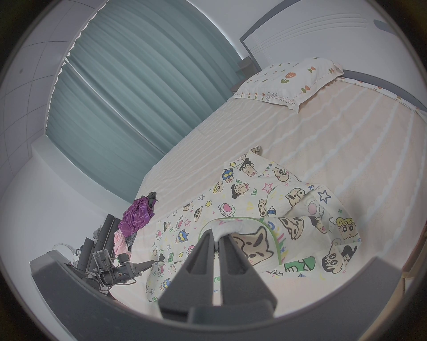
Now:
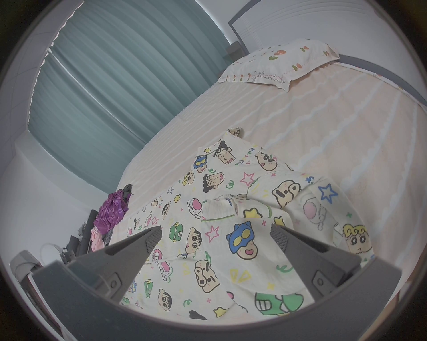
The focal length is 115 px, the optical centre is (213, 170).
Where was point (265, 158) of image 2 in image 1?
[280, 172]
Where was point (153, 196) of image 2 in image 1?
[183, 202]
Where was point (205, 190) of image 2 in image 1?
[234, 197]
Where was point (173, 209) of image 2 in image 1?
[205, 212]
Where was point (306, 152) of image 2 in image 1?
[310, 167]
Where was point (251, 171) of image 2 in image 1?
[270, 181]
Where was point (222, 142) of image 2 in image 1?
[246, 159]
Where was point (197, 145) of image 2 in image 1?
[222, 159]
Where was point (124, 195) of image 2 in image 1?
[149, 202]
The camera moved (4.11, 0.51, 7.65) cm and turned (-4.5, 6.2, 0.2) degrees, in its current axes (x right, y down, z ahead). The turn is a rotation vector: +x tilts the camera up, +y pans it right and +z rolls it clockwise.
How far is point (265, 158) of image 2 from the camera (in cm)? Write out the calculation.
Same point in image 1: (280, 172)
Lens distortion: too large to triangulate
Depth ~ 19.8 cm
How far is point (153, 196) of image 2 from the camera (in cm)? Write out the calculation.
Same point in image 1: (183, 202)
Lens distortion: too large to triangulate
Depth ~ 39.5 cm
